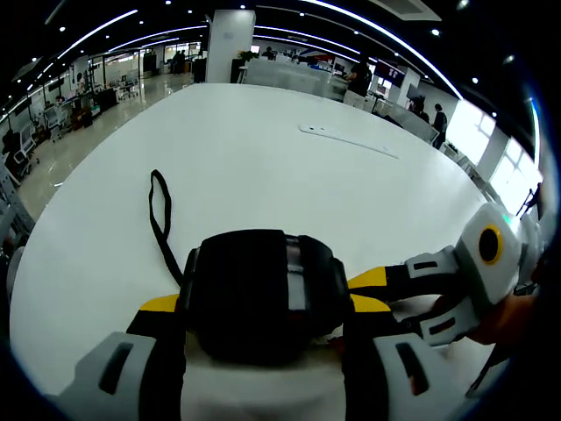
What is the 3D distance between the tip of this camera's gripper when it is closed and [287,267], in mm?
63

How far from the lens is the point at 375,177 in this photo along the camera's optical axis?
29.9 centimetres

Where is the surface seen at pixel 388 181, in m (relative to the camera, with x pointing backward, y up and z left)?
(-0.303, 0.064, -0.224)

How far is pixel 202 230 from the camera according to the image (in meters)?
0.166

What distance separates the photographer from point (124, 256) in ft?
0.421

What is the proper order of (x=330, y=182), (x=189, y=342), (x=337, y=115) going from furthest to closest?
(x=337, y=115), (x=330, y=182), (x=189, y=342)

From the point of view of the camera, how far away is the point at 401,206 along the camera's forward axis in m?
0.253

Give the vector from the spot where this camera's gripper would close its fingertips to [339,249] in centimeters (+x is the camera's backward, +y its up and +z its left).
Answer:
(-6.2, 2.3, -6.4)

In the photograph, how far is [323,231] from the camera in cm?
19.1

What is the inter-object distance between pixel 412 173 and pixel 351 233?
35.5 cm

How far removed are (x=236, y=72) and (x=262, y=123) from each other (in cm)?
465.6

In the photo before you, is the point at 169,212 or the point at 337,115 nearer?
the point at 169,212

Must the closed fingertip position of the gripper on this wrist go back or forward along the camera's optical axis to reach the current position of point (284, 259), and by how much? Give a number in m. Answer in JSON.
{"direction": "back", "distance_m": 0.047}

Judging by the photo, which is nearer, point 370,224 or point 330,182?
point 370,224

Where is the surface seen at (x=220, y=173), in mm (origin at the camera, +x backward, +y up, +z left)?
(-228, 53, 67)

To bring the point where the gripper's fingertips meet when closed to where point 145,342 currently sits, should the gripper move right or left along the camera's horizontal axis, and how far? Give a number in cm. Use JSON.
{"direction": "left", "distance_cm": 5.6}

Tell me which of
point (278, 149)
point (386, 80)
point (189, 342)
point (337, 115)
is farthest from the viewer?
point (386, 80)

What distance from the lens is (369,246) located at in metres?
0.186

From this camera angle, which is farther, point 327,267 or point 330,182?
point 330,182

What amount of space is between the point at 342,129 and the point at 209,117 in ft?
1.139

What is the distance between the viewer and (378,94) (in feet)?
8.164

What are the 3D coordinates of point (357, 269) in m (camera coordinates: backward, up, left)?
(-0.163, -0.055, -0.083)

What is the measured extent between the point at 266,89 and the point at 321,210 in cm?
76.4

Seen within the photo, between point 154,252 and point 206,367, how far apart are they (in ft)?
0.350

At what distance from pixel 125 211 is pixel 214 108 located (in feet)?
1.234

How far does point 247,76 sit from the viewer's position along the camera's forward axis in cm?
79.0

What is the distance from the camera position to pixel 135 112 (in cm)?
225.6
